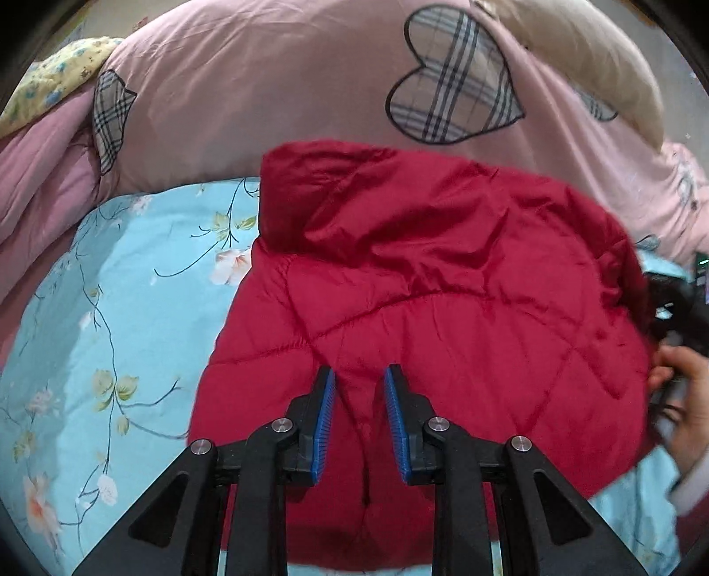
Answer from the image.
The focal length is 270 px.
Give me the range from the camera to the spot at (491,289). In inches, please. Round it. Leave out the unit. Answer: 6
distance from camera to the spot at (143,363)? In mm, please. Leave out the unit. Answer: 182
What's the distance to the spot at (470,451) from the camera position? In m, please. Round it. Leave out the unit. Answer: 0.06
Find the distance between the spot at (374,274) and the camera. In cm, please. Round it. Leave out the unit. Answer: 15
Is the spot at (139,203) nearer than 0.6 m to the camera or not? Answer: Yes.
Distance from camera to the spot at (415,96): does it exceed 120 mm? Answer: Yes.
